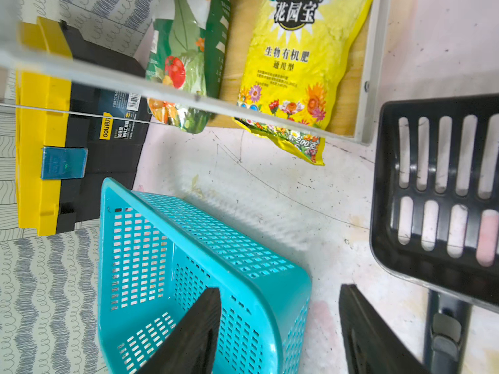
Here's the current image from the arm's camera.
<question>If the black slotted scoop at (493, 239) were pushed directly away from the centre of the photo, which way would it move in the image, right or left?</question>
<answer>right</answer>
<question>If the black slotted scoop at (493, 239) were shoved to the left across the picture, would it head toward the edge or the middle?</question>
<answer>the middle</answer>
